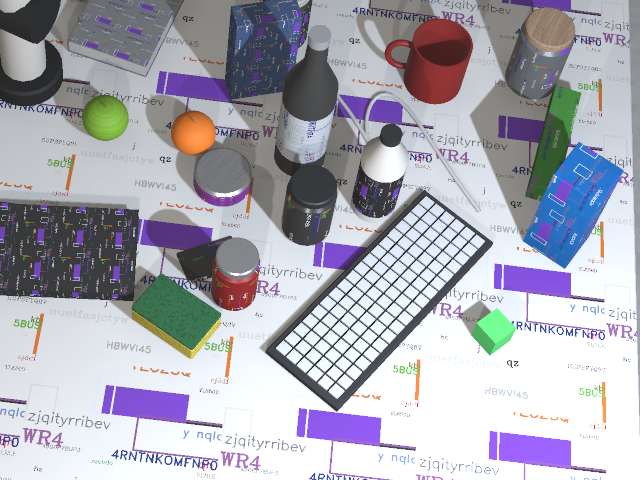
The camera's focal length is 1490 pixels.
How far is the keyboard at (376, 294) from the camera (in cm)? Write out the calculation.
True size ≈ 13.0 cm
Endpoints: (347, 268), (413, 329)
Size in pixels = √((413 - 347)² + (329 - 268)²) = 90 px
Depth = focal length × true size / size in pixels = 1490 × 13.0 / 90 = 215.2 cm
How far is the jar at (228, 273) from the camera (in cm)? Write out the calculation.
True size ≈ 6.2 cm
Endpoints: (212, 272), (258, 276)
Size in pixels = √((258 - 212)² + (276 - 272)²) = 46 px
Depth = focal length × true size / size in pixels = 1490 × 6.2 / 46 = 200.8 cm
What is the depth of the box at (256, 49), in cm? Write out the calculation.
True size ≈ 10.2 cm
Endpoints: (228, 47), (296, 52)
Size in pixels = √((296 - 228)² + (52 - 47)²) = 68 px
Depth = focal length × true size / size in pixels = 1490 × 10.2 / 68 = 223.5 cm
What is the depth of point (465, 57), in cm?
228.3
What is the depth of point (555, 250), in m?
2.161
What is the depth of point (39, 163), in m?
2.177
